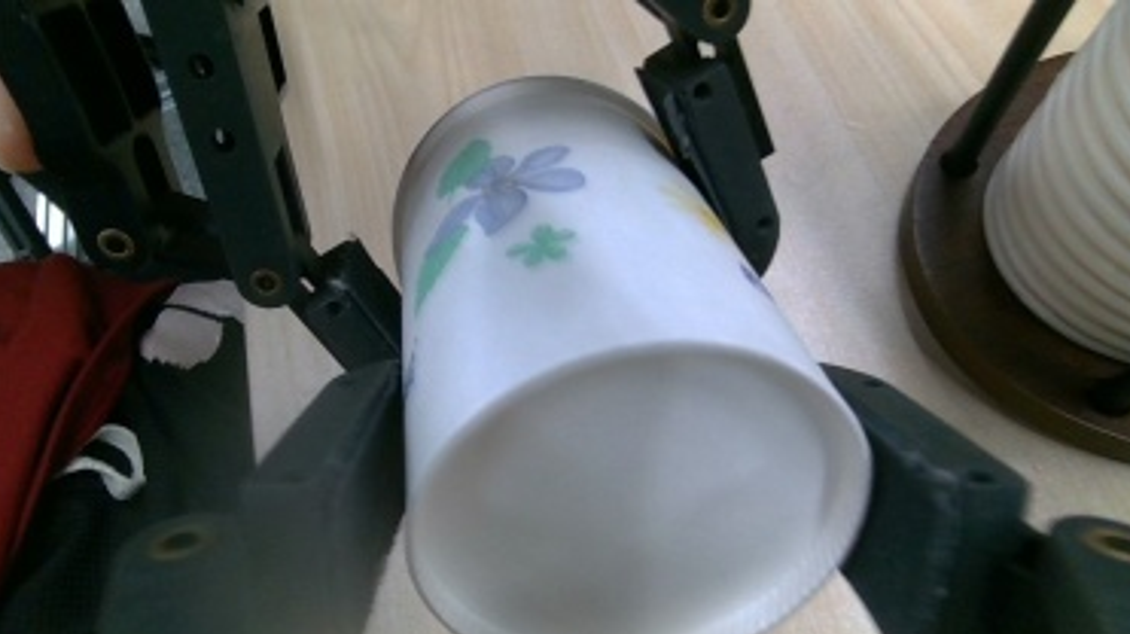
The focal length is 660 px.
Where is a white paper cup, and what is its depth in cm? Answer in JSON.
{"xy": [638, 452], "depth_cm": 6.2}
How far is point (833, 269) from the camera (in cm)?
17.3
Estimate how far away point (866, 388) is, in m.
0.079
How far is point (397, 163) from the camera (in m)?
0.216
